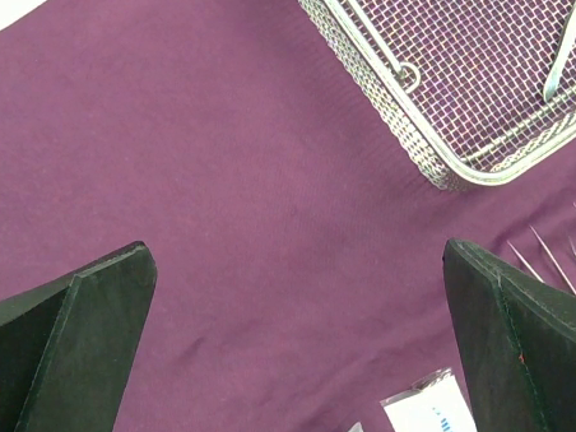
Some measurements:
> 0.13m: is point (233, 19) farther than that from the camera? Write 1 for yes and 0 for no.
1
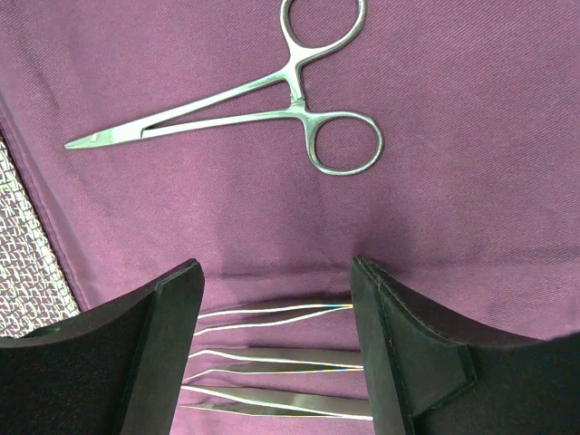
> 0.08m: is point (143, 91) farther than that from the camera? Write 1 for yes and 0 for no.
1
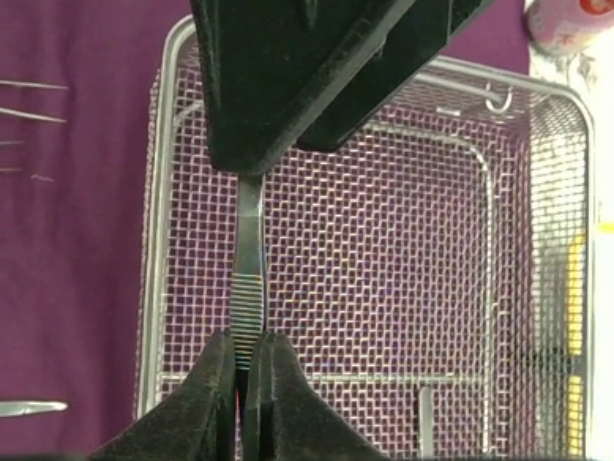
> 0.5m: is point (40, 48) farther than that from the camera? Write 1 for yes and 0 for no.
0
